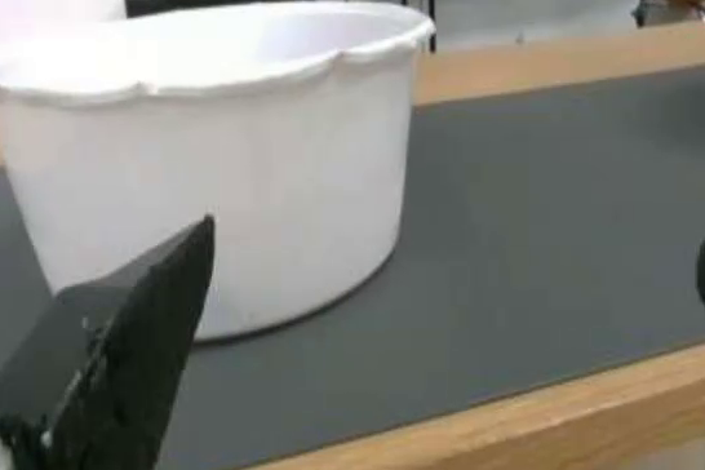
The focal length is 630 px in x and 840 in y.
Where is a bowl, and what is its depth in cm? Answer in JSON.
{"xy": [199, 141], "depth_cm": 25.6}
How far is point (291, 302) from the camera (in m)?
0.309
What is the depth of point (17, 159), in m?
0.275
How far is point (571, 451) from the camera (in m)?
0.266
